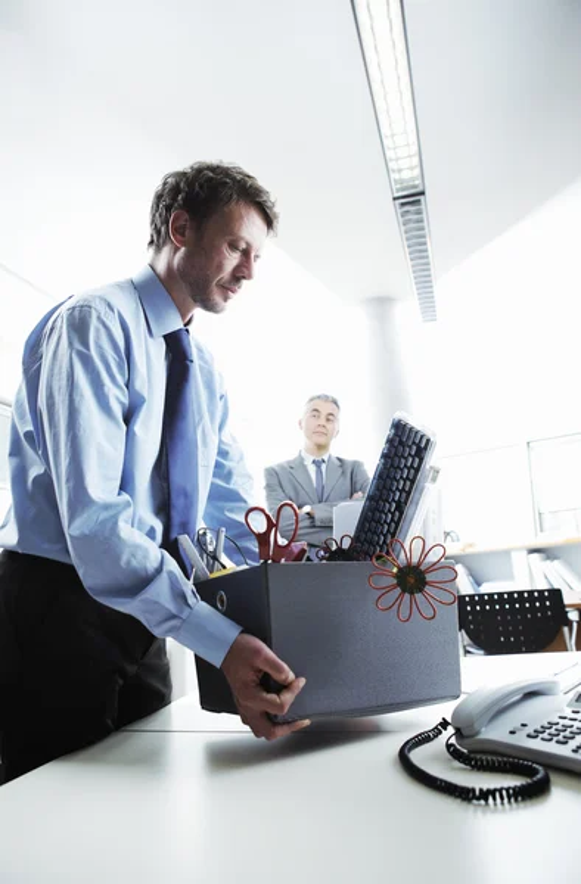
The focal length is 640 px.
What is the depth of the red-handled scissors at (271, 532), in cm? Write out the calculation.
Opposite edges: (283, 502), (283, 561)
True span across the view ≈ 8.0 cm
Apparent span = 561 − 502 = 59 px
Depth = focal length × true span / apparent span = 640 × 8.0 / 59 = 86.8 cm
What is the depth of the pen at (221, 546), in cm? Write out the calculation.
Opposite edges: (219, 528), (221, 569)
True span across the view ≈ 6.7 cm
Apparent span = √((221 − 219)² + (569 − 528)²) = 41 px
Depth = focal length × true span / apparent span = 640 × 6.7 / 41 = 104.6 cm
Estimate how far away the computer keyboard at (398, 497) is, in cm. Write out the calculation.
Opposite edges: (416, 426), (369, 560)
True span across the view ≈ 21.5 cm
Apparent span = √((416 − 369)² + (560 − 426)²) = 142 px
Depth = focal length × true span / apparent span = 640 × 21.5 / 142 = 96.9 cm
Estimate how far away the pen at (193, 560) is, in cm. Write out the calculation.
Opposite edges: (180, 535), (203, 580)
True span across the view ≈ 7.3 cm
Apparent span = √((203 − 180)² + (580 − 535)²) = 51 px
Depth = focal length × true span / apparent span = 640 × 7.3 / 51 = 91.6 cm
